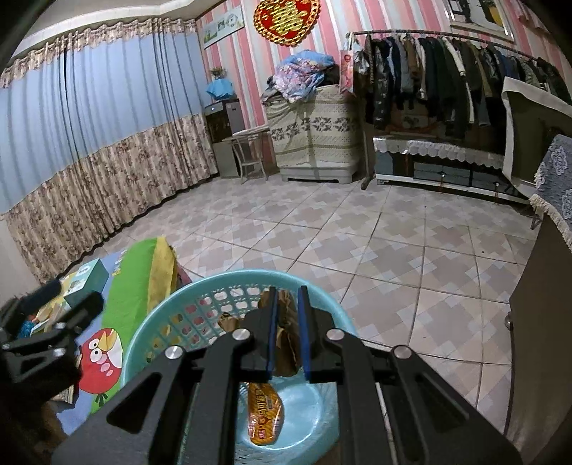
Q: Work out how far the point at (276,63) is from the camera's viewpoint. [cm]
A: 193.1 cm
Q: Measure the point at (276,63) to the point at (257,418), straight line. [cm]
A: 278.9 cm
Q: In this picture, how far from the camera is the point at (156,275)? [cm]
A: 37.6 cm
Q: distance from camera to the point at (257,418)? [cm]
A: 28.1 cm
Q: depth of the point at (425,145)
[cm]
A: 136.1 cm
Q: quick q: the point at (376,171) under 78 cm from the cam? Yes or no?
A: no
